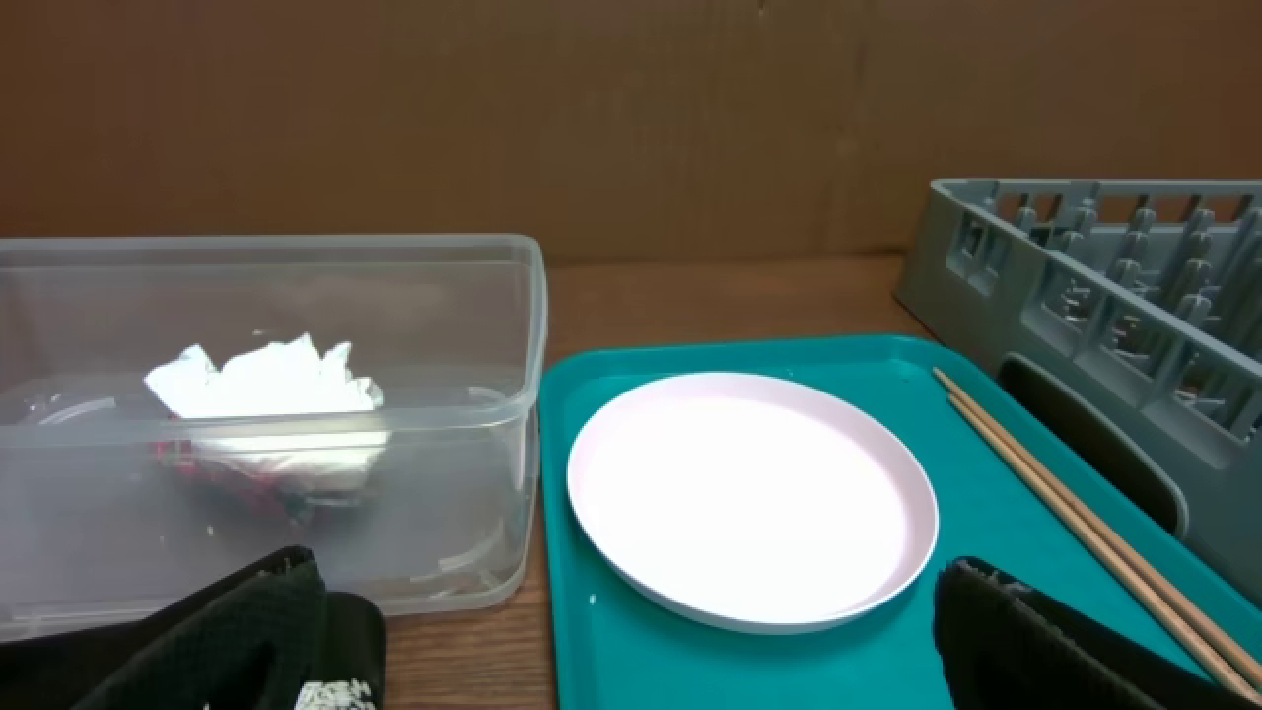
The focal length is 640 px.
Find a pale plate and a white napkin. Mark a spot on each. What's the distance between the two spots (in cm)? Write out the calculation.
Pale plate: at (756, 503), depth ≈ 33.7 cm
White napkin: at (279, 381), depth ≈ 32.7 cm
Difference across the image ≈ 25.5 cm
Depth difference = 33.7 - 32.7 = 1.0 cm
Straight-line distance = √(difference across the image² + depth difference²) = √(25.5² + 1.0²) = 25.5 cm
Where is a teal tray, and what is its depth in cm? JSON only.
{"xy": [641, 659], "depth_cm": 26.3}
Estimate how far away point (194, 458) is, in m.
0.222
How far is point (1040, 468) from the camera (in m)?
0.369
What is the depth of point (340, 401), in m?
0.324
